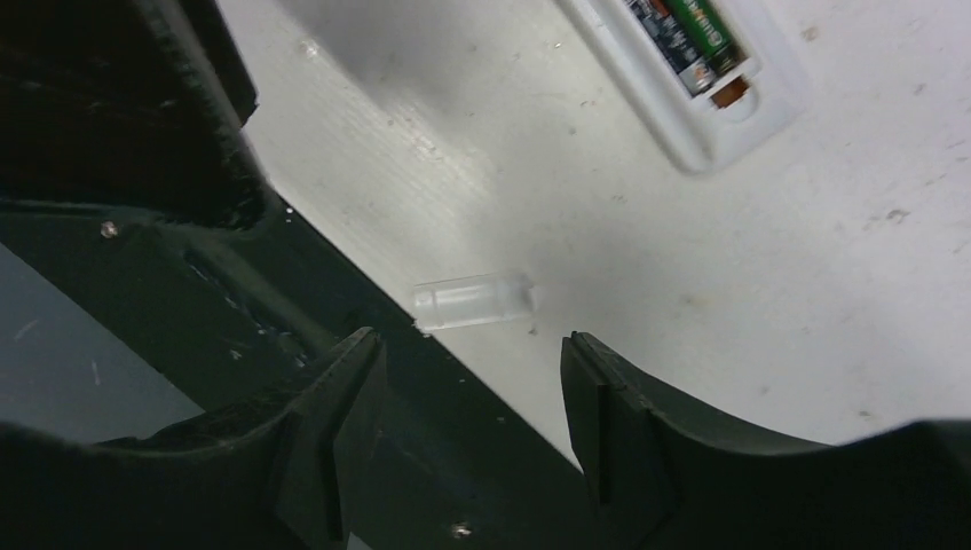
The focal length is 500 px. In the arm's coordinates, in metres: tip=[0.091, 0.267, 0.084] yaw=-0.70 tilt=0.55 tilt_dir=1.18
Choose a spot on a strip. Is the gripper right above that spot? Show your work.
Strip: at (473, 301)
Where the gripper would land: (506, 256)
Gap right in the picture ≈ -0.015 m
Gap up in the picture ≈ -0.022 m
Picture right, in the arm's axes = (cos(yaw), sin(yaw)) = (cos(-0.70), sin(-0.70)) = (0.765, -0.644)
Picture up, in the arm's axes = (-sin(yaw), cos(yaw)) = (0.644, 0.765)
Move = gap right × picture right + gap up × picture up = -0.015 × (0.765, -0.644) + (-0.022) × (0.644, 0.765) = (-0.026, -0.007) m
Goal = tip + move = (0.091, 0.267) + (-0.026, -0.007) = (0.065, 0.260) m
Length of the move = √((-0.026)² + (-0.007)²) = 0.027 m
Lined up (within 0.02 m)? 0.027 ≥ 0.02, so no
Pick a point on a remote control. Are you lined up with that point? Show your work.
Remote control: at (717, 135)
Where the gripper would land: (506, 256)
Gap right in the picture ≈ 0.075 m
Gap up in the picture ≈ 0.055 m
Picture right, in the arm's axes = (cos(yaw), sin(yaw)) = (cos(-0.70), sin(-0.70)) = (0.765, -0.644)
Picture up, in the arm's axes = (-sin(yaw), cos(yaw)) = (0.644, 0.765)
Move = gap right × picture right + gap up × picture up = 0.075 × (0.765, -0.644) + 0.055 × (0.644, 0.765) = (0.093, -0.006) m
Goal = tip + move = (0.091, 0.267) + (0.093, -0.006) = (0.184, 0.261) m
Length of the move = √(0.093² + (-0.006)²) = 0.093 m
Lined up (within 0.02 m)? 0.093 ≥ 0.02, so no
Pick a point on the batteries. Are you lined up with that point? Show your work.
Batteries: at (680, 39)
Where the gripper would land: (506, 256)
Gap right in the picture ≈ 0.059 m
Gap up in the picture ≈ 0.086 m
Picture right, in the arm's axes = (cos(yaw), sin(yaw)) = (cos(-0.70), sin(-0.70)) = (0.765, -0.644)
Picture up, in the arm's axes = (-sin(yaw), cos(yaw)) = (0.644, 0.765)
Move = gap right × picture right + gap up × picture up = 0.059 × (0.765, -0.644) + 0.086 × (0.644, 0.765) = (0.101, 0.028) m
Goal = tip + move = (0.091, 0.267) + (0.101, 0.028) = (0.192, 0.295) m
Length of the move = √(0.101² + 0.028²) = 0.105 m
Lined up (within 0.02 m)? 0.105 ≥ 0.02, so no
